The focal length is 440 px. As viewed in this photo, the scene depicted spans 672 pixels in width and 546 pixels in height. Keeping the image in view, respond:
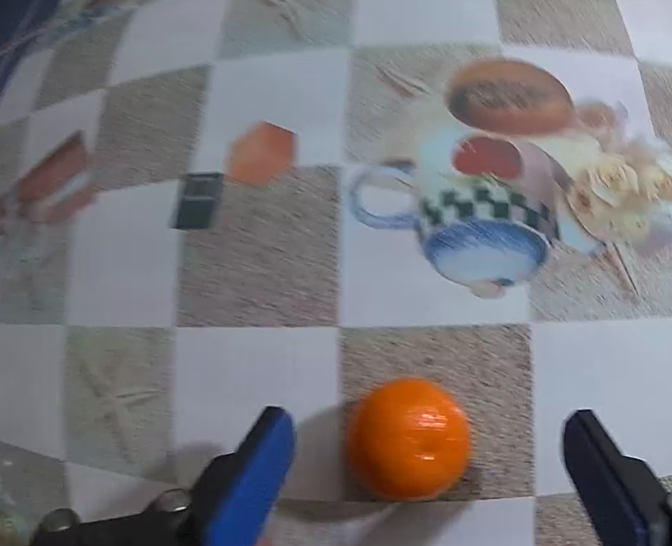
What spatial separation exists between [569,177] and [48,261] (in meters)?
0.240

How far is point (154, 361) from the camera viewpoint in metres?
0.163

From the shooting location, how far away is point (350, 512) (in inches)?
5.36

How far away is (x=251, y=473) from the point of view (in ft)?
0.276

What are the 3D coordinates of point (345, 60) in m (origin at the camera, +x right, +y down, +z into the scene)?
(0.001, -0.093, 0.177)

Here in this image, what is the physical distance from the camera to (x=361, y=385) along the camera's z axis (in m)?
0.146

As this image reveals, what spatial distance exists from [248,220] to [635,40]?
7.84 inches

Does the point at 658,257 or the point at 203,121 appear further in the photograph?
the point at 203,121

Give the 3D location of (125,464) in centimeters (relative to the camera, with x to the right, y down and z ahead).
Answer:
(-9.3, 7.7, 15.7)

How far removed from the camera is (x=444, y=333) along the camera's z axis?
0.475ft

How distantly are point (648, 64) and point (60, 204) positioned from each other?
0.297m

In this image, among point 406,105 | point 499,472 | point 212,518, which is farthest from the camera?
point 406,105

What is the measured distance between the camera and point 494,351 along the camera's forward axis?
140mm

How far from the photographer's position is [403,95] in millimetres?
168

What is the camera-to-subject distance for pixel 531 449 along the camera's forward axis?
129 mm

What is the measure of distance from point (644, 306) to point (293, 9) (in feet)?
0.679

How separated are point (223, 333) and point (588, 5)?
0.746 feet

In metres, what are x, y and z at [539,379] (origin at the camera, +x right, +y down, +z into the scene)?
(0.069, 0.037, 0.134)

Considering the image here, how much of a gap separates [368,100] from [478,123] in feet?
0.151

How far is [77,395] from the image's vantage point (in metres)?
0.168

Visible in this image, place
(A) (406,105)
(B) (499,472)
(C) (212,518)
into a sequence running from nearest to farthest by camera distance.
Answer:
(C) (212,518) → (B) (499,472) → (A) (406,105)

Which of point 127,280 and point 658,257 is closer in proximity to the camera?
point 658,257

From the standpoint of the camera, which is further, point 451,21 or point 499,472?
point 451,21
